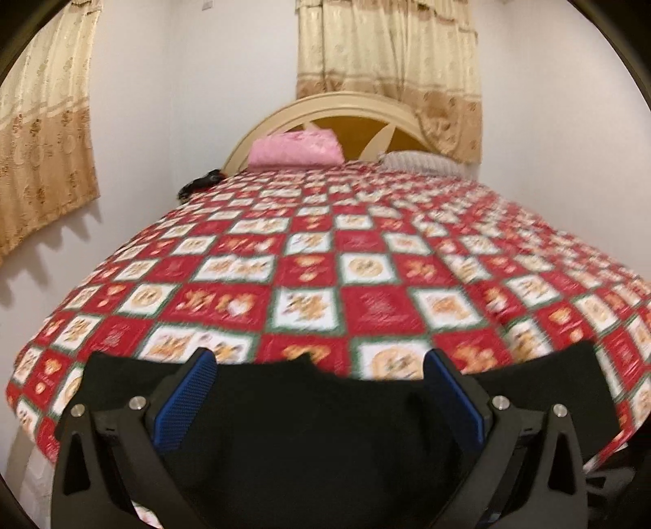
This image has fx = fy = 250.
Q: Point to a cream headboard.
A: (x=350, y=102)
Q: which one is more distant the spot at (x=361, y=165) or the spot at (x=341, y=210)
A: the spot at (x=361, y=165)
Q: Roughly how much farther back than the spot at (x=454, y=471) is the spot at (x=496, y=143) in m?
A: 1.345 m
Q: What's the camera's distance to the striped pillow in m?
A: 1.388 m
